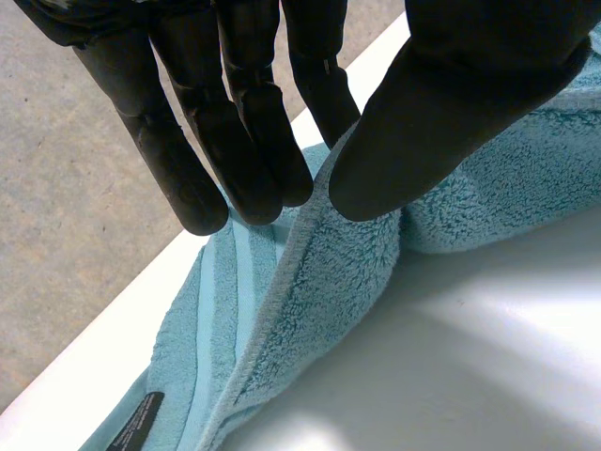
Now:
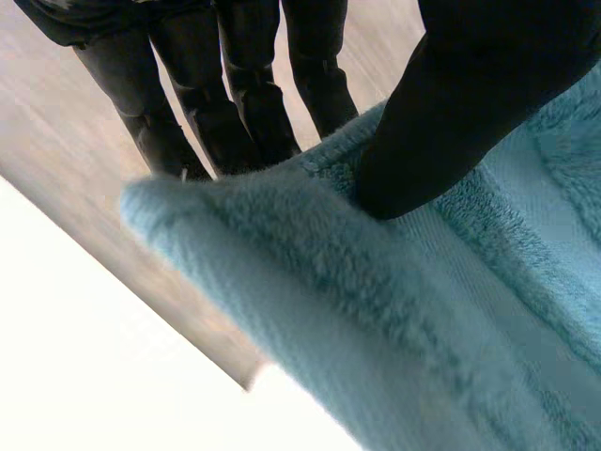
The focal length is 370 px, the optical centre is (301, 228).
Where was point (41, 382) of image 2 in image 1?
out of view
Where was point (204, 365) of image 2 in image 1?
out of view
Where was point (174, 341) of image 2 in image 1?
out of view
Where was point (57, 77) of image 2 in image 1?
out of view
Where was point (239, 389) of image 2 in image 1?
out of view
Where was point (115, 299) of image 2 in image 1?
out of view
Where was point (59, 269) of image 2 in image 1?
out of view
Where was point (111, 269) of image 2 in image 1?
out of view
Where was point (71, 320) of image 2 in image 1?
out of view
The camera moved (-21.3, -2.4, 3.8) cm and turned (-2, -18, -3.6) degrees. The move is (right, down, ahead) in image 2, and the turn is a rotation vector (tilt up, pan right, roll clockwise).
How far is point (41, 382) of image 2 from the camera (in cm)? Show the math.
Match in image 1: out of view, so can't triangulate
Depth by eye ~ 59.6 cm
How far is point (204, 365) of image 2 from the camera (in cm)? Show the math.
Match in image 1: out of view, so can't triangulate
Depth by eye ~ 65.2 cm
